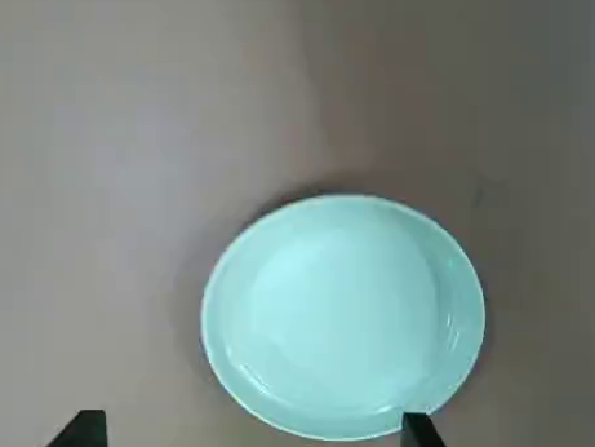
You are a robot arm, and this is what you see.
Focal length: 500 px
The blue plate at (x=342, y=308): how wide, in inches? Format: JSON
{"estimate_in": 7.6}

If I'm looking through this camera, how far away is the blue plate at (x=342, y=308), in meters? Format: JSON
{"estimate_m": 0.358}

